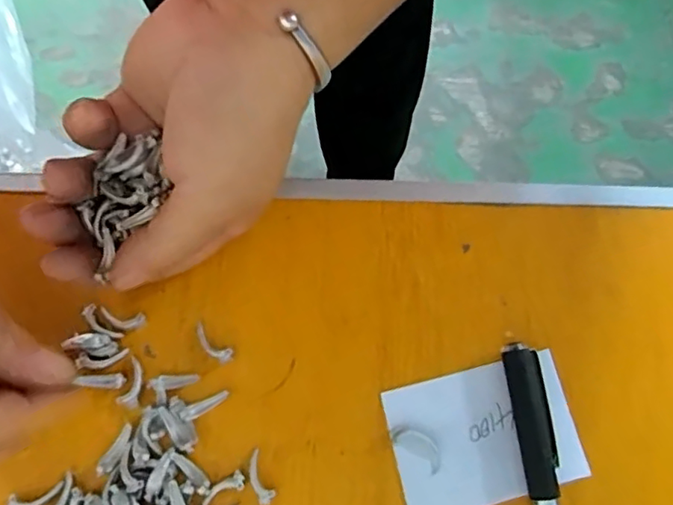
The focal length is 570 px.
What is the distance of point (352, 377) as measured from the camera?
235mm

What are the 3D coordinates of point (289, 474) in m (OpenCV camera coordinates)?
(-0.018, 0.088, 0.226)

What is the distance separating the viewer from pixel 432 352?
23.6cm

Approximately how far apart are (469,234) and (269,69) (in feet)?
0.37

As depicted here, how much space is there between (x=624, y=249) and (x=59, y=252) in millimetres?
228

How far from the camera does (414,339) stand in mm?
238

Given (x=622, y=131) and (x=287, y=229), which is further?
(x=622, y=131)

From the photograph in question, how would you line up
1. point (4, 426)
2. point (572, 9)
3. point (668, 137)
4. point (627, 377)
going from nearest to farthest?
point (4, 426), point (627, 377), point (668, 137), point (572, 9)

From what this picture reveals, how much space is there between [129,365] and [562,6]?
3.870 feet

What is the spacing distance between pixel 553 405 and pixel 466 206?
0.09 metres

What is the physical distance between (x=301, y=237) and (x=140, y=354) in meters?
0.08

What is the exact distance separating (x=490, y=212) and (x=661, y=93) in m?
1.01

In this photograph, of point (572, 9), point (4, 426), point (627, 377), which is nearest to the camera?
point (4, 426)

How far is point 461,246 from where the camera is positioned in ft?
0.81

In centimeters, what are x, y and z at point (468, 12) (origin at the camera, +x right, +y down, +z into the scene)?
(26.2, -47.5, 110.9)

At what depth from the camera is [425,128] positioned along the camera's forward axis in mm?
1028

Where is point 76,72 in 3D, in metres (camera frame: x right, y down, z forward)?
(-0.482, -0.334, 1.084)

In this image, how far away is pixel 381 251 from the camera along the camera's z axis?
0.25m

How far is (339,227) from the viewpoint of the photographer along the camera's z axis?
0.25 m

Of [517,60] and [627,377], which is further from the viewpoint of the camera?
[517,60]

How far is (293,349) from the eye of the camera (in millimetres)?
240

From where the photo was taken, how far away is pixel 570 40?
1.09m

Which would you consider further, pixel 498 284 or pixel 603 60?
pixel 603 60
